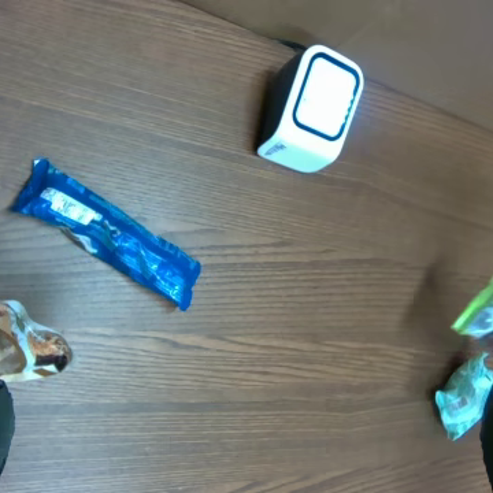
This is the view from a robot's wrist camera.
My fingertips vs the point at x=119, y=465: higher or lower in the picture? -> Higher
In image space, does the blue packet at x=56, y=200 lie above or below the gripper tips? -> Above
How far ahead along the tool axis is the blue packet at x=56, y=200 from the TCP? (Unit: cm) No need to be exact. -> 30 cm
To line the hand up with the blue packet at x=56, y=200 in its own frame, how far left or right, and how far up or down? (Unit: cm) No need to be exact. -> Left by 17 cm, down by 6 cm
